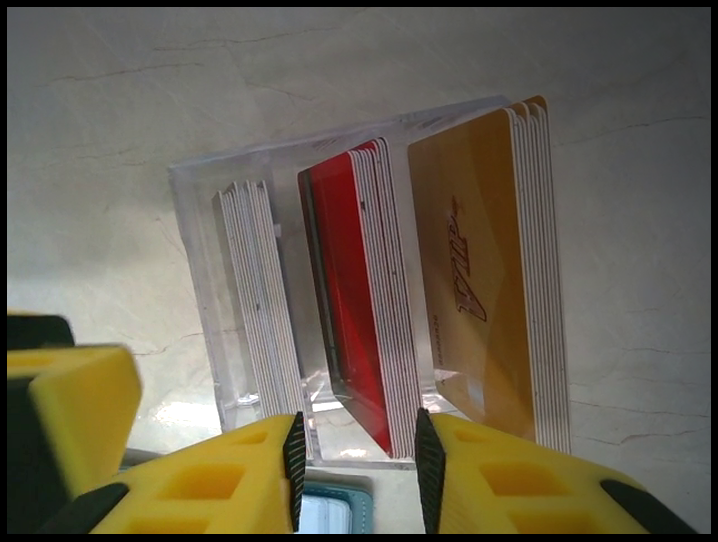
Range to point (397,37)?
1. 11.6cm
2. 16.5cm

2.

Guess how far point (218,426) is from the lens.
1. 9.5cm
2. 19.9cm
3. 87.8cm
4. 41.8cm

2.

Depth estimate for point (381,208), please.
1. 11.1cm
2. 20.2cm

1.

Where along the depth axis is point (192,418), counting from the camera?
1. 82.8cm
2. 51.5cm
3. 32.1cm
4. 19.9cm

4.

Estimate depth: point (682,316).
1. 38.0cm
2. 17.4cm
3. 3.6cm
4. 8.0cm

2.

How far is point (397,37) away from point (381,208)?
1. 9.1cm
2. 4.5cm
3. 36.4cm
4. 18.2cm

1.

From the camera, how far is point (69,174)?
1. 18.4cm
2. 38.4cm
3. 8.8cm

1.

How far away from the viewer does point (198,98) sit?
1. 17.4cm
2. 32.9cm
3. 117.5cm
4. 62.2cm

1.

